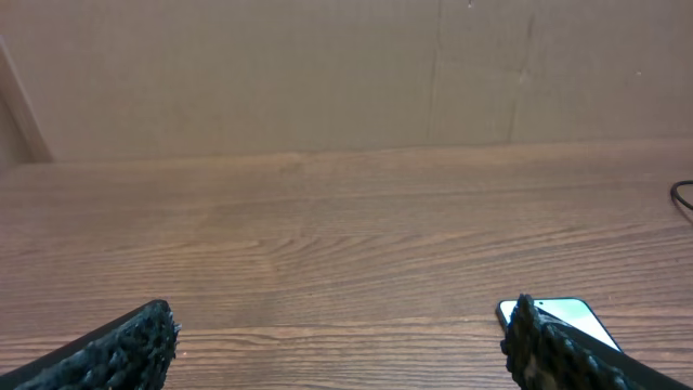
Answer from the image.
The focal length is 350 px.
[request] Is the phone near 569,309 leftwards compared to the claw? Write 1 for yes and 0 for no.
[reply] 0
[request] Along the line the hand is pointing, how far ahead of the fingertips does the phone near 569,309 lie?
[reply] The remaining forward travel before the fingers are even with the phone near 569,309 is 15.0 centimetres.
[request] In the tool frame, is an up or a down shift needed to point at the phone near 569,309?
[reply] For pointing at the phone near 569,309, the required vertical shift in gripper coordinates is down.
